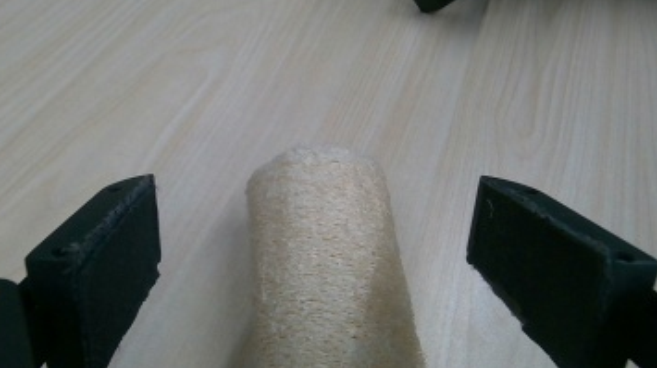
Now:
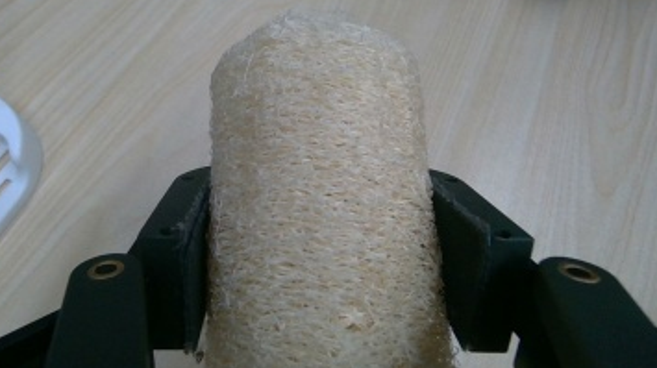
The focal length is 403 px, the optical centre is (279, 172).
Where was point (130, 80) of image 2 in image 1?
[40, 124]
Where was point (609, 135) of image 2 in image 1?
[519, 164]
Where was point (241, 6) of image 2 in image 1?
[159, 51]
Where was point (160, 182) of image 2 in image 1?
[56, 225]
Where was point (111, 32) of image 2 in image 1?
[28, 79]
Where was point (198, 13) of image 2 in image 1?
[117, 59]
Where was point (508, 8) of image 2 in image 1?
[421, 46]
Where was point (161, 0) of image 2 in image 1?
[82, 48]
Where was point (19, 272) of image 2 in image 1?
out of view
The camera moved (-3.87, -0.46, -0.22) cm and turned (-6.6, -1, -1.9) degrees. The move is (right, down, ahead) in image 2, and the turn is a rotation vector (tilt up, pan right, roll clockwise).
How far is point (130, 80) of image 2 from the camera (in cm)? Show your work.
In image 1: (40, 124)
Lens distortion: small
Without the rotation = (40, 124) rotated by (6.6, 1, 1.9) degrees = (47, 69)
Disparity in x = 47 - 130 = -83 px
Pixels from centre = 47 - 279 = -232 px
Depth = (focal length · move right - pixels from centre · move ahead) / disparity = (403 · (-3.87) - (-232) · (-0.22)) / (-83) = (-1559.61 - 51.04) / (-83) = -1610.65 / (-83) = 19.4 cm
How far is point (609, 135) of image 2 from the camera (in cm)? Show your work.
In image 1: (519, 164)
Lens distortion: small
Without the rotation = (519, 164) rotated by (6.6, 1, 1.9) degrees = (531, 125)
Disparity in x = 531 - 609 = -78 px
Pixels from centre = 531 - 279 = 252 px
Depth = (focal length · move right - pixels from centre · move ahead) / disparity = (403 · (-3.87) - 252 · (-0.22)) / (-78) = (-1559.61 - (-55.44)) / (-78) = -1504.17 / (-78) = 19.3 cm
